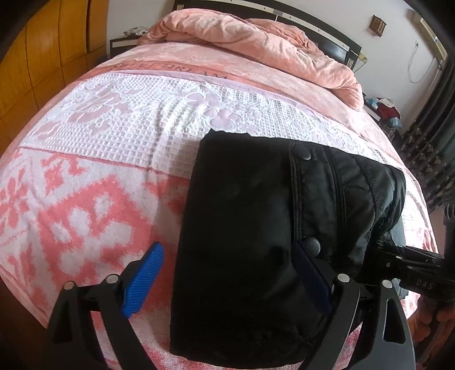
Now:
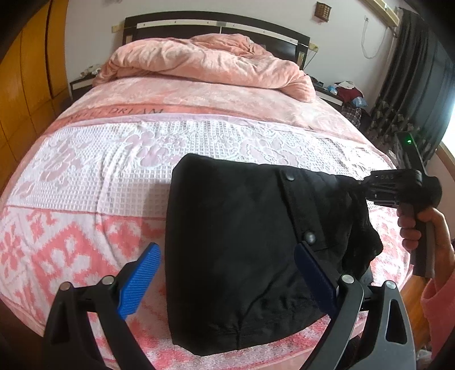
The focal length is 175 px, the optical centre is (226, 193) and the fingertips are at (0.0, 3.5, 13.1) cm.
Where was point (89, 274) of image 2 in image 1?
[128, 252]
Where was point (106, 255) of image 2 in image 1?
[161, 229]
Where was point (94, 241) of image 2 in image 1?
[143, 206]
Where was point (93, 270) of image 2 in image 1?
[135, 247]
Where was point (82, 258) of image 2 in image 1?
[119, 227]
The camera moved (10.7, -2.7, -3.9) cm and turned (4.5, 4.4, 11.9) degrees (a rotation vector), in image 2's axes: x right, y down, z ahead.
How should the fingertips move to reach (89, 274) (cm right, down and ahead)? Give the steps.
Same point in image 1: (128, 252)
Lens distortion: too large to triangulate
Estimated depth ≈ 17.7 cm
Right of the camera ≈ -20.2 cm
Down from the camera ≈ 12.0 cm
Offset = (right, down, depth) - fingertips = (-20.2, 12.0, 17.7) - (0.0, 3.5, 13.1) = (-20.2, 8.5, 4.6) cm
Between the fingers? no
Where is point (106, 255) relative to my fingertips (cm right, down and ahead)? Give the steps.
Same point in image 1: (161, 229)
Lens distortion: too large to triangulate
Estimated depth ≈ 20.3 cm
Right of the camera ≈ -17.8 cm
Down from the camera ≈ 9.3 cm
Offset = (right, down, depth) - fingertips = (-17.8, 9.3, 20.3) - (0.0, 3.5, 13.1) = (-17.8, 5.8, 7.2) cm
Between the fingers? no
